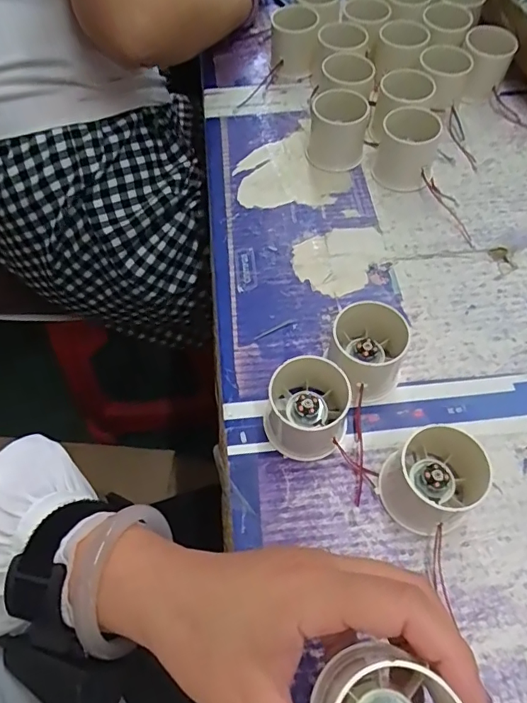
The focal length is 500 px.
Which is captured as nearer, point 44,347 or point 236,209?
point 236,209

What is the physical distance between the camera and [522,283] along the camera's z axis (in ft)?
1.331

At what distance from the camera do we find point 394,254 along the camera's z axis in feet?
1.409

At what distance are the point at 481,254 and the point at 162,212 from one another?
31.5cm

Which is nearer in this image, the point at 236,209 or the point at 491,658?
the point at 491,658

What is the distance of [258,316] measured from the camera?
1.303 feet

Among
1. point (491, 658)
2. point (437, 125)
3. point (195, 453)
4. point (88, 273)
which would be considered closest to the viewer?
point (491, 658)

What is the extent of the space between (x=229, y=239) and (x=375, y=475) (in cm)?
23.4

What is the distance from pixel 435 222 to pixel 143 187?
0.301m

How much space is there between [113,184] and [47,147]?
6.8cm

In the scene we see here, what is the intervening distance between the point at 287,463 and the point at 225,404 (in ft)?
0.201

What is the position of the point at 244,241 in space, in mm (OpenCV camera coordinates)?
(-16, -97, 439)

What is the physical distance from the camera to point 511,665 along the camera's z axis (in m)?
0.278

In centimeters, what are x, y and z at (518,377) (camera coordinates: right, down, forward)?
(18.6, 1.9, 36.5)

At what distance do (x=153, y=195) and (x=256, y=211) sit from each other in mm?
134

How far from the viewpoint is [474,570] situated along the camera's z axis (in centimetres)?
30.2

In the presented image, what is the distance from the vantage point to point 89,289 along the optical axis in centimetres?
57.9

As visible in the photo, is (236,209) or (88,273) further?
(88,273)

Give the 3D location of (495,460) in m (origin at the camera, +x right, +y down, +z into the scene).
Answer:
(0.156, 0.073, 0.336)

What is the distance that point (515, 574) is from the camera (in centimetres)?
30.1

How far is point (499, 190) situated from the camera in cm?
46.6

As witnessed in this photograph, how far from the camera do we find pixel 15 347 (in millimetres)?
1117

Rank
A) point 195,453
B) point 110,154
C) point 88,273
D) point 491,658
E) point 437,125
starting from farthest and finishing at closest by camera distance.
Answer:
point 195,453
point 88,273
point 110,154
point 437,125
point 491,658
